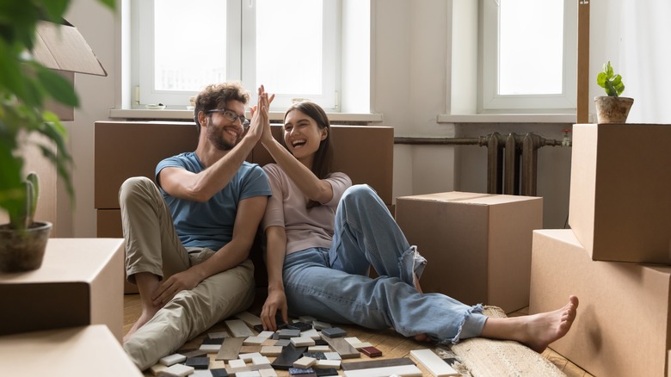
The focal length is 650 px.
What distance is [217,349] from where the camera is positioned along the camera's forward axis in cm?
185

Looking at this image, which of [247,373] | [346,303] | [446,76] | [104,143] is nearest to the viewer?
[247,373]

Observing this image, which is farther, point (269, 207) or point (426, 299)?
point (269, 207)

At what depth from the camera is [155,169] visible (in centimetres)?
253

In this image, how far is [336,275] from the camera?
2.07 meters

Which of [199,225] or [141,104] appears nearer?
[199,225]

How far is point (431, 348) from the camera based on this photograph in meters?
1.89

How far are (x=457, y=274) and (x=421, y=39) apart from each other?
1.45 m

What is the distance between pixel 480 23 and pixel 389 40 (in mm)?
539

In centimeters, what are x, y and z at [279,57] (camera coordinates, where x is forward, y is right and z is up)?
(347, -30, 70)

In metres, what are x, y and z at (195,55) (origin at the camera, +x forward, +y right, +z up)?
(3.37, -0.73, 0.69)

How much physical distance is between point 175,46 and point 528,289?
82.6 inches

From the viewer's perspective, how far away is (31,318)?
41.3 inches

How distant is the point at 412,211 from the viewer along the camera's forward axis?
251cm

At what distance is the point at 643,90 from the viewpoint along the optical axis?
2438mm

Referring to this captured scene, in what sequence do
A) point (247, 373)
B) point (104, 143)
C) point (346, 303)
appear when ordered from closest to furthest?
1. point (247, 373)
2. point (346, 303)
3. point (104, 143)

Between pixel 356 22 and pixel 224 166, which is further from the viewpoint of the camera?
pixel 356 22

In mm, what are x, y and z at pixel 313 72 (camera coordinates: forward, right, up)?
(3547, -120, 632)

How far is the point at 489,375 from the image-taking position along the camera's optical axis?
161 centimetres

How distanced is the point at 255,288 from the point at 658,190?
1358mm

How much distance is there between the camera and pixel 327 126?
2486 millimetres

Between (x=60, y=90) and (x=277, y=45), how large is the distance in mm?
3220

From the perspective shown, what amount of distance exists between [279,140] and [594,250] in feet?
4.45
